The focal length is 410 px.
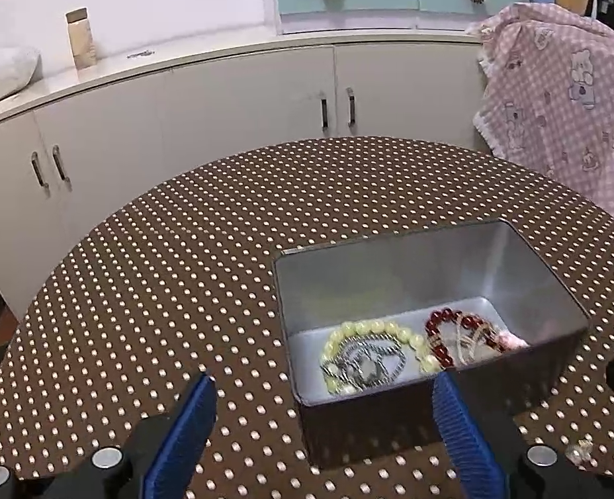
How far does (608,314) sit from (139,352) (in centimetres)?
33.3

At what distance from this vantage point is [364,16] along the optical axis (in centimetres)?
93.4

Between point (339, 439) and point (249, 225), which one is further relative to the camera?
point (249, 225)

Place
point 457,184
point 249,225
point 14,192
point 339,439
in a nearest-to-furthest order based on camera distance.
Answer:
point 339,439, point 249,225, point 457,184, point 14,192

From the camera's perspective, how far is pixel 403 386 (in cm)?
14.5

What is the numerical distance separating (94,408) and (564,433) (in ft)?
0.91

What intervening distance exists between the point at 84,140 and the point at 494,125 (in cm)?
107.2

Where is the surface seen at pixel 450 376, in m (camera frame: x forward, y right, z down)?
(0.105, 0.040, 0.035)

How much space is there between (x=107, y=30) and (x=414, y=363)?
1.40 metres

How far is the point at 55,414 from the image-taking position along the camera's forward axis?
0.21m

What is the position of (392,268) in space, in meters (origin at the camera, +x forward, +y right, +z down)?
(0.233, 0.049, 0.011)

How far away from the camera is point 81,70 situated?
3.304 feet

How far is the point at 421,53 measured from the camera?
91.5 centimetres

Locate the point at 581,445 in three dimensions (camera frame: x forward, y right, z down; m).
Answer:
(0.167, 0.149, 0.105)

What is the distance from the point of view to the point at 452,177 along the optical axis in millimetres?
404

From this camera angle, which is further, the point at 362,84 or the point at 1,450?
the point at 362,84

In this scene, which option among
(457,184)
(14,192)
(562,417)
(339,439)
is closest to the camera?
(339,439)

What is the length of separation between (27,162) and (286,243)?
0.92 meters

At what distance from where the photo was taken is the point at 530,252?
0.666 feet

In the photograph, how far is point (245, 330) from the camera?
0.26m

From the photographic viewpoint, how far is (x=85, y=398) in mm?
222

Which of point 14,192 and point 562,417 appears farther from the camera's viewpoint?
point 14,192

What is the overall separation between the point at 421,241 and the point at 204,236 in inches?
7.79
